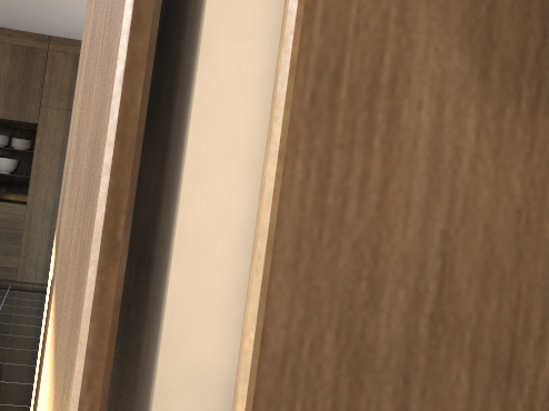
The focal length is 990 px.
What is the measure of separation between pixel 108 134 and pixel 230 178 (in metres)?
0.05

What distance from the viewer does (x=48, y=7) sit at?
8775 millimetres

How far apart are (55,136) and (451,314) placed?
10438mm

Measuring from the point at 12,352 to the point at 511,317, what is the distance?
6475 mm

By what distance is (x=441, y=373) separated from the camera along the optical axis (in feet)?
1.30

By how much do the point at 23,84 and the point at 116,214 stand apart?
10.5m

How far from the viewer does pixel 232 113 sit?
1.30ft

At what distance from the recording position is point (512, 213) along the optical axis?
0.40m

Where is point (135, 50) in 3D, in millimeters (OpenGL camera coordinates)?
(-54, 61, -382)

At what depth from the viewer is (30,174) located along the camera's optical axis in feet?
36.9

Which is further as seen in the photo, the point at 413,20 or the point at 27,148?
the point at 27,148

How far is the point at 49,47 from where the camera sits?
34.4 feet

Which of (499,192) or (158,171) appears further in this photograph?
(158,171)

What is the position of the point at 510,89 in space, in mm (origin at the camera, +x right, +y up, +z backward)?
(97, 48, -401)

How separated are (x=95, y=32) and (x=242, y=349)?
62cm

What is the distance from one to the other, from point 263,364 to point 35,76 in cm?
1049

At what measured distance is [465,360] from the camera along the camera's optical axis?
0.40 metres

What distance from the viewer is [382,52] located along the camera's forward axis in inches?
15.3

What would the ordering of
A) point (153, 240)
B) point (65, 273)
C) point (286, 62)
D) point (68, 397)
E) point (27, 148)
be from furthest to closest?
point (27, 148), point (65, 273), point (153, 240), point (68, 397), point (286, 62)

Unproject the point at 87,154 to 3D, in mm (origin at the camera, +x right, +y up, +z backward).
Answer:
(-119, 32, -624)

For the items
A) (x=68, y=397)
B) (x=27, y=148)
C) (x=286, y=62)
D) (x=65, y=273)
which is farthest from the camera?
(x=27, y=148)

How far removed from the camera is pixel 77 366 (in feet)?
1.26

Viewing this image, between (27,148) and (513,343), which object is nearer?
(513,343)
